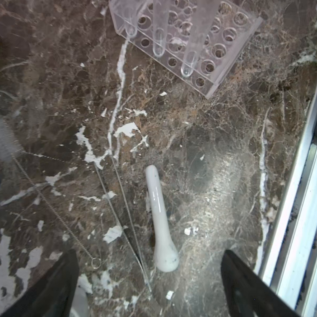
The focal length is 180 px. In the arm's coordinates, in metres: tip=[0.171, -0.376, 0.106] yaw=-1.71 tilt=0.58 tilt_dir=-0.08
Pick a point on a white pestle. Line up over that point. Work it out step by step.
White pestle: pixel (159, 214)
Spot straight below the gripper: (150, 219)
Error right in the image ≈ 0.009 m
Error up in the image ≈ 0.006 m
Image right, in the arm's axes = (cos(yaw), sin(yaw)) = (cos(-1.71), sin(-1.71)) = (-0.139, -0.990)
Image up, in the arm's axes = (-sin(yaw), cos(yaw)) = (0.990, -0.139)
Move = error right × image right + error up × image up = 0.009 × (-0.139, -0.990) + 0.006 × (0.990, -0.139) = (0.005, -0.010) m
New position = tip + move = (0.171, -0.376) + (0.005, -0.010) = (0.176, -0.386) m
Distance to move = √(0.005² + (-0.010)²) = 0.011 m
Lined up before moving (within 0.02 m)? 0.011 < 0.02, so yes
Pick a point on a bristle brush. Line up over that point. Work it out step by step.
Bristle brush: pixel (1, 139)
Spot straight below the gripper: (150, 219)
Error right in the image ≈ -0.170 m
Error up in the image ≈ 0.084 m
Image right, in the arm's axes = (cos(yaw), sin(yaw)) = (cos(-1.71), sin(-1.71)) = (-0.139, -0.990)
Image up, in the arm's axes = (-sin(yaw), cos(yaw)) = (0.990, -0.139)
Move = error right × image right + error up × image up = -0.170 × (-0.139, -0.990) + 0.084 × (0.990, -0.139) = (0.107, 0.157) m
New position = tip + move = (0.171, -0.376) + (0.107, 0.157) = (0.278, -0.219) m
Distance to move = √(0.107² + 0.157²) = 0.190 m
Lined up before moving (within 0.02 m)? 0.190 ≥ 0.02, so no
